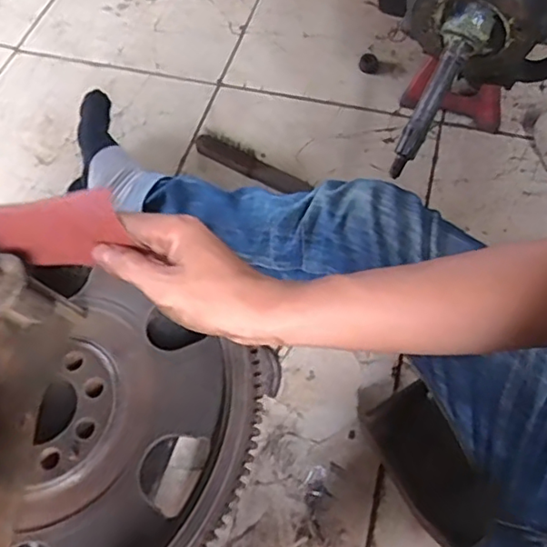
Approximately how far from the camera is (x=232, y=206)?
754 mm

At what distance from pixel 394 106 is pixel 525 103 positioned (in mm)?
230

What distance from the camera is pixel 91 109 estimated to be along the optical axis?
898mm

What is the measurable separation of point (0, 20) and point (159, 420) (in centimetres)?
100.0

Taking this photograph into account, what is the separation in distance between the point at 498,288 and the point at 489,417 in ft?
0.640

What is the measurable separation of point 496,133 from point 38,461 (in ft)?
2.602

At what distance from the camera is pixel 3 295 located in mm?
397

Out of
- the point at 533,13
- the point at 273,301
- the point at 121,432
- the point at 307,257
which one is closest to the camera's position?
the point at 273,301

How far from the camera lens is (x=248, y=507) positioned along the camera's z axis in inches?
29.38

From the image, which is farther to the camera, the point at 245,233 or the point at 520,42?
the point at 245,233

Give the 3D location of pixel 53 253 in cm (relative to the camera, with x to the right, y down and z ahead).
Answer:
(-14.7, -1.8, 42.1)

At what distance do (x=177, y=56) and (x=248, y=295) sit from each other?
0.813 meters

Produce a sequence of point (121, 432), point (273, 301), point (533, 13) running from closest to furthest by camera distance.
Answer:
point (273, 301), point (121, 432), point (533, 13)

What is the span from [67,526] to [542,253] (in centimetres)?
37.5

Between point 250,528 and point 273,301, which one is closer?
point 273,301

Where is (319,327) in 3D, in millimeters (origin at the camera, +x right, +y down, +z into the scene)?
(33, 34, 395)

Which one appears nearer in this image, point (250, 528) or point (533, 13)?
point (533, 13)

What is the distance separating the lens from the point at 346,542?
2.335 feet

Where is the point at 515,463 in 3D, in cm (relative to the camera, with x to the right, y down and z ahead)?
(20.7, 15.8, 49.2)

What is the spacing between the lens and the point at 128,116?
1.017 meters

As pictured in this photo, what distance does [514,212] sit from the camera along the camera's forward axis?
2.780 feet

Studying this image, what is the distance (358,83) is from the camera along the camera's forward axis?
0.994 metres

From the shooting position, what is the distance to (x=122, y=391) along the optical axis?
1.599ft
